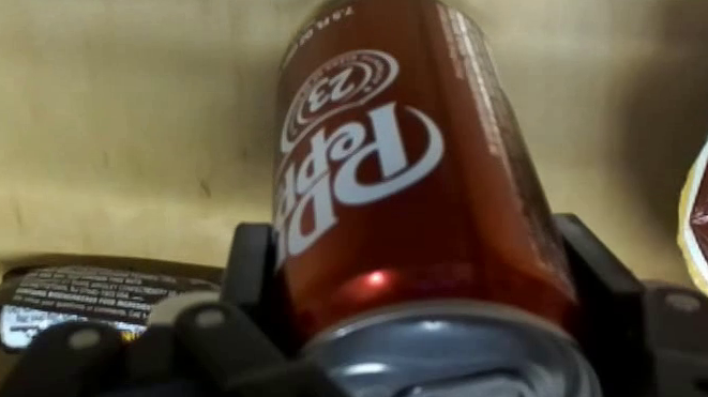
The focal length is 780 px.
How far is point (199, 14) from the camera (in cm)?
21.2
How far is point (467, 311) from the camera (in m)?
0.12
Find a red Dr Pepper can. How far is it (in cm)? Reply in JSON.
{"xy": [422, 264], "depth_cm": 12.5}
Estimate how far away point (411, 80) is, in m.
0.16
